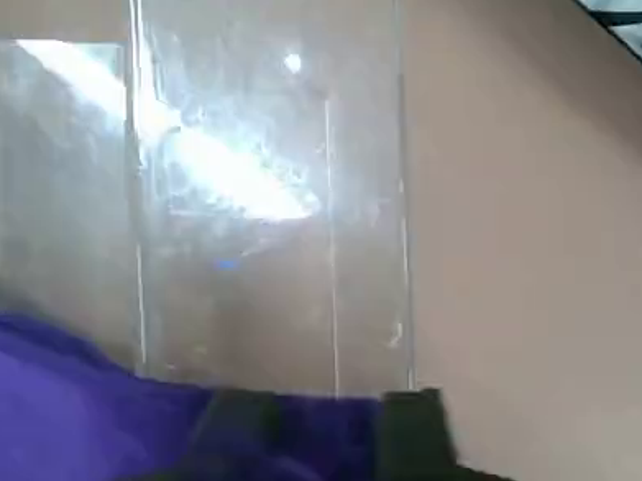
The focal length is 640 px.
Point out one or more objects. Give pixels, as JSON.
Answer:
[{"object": "small dark purple cloth towel", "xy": [22, 414]}]

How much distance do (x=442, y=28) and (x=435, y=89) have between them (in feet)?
0.101

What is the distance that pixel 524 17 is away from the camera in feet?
1.030

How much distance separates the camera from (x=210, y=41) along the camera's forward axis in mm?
181

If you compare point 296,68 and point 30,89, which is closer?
point 296,68

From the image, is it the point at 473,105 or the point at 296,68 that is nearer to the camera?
the point at 296,68

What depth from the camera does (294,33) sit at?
18.2 cm

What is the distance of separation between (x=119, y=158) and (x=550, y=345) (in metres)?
0.236

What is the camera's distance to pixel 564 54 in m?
0.314

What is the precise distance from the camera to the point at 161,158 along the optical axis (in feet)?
0.597

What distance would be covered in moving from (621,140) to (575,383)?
12.8 cm

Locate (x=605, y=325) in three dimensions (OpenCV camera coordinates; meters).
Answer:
(0.148, 0.044, 0.319)

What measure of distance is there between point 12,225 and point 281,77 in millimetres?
194

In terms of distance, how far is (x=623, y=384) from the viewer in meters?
0.321

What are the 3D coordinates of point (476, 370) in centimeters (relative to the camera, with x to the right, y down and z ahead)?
(8.0, 6.6, 31.8)

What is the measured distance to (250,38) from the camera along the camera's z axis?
181mm

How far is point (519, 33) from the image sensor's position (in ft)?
1.031
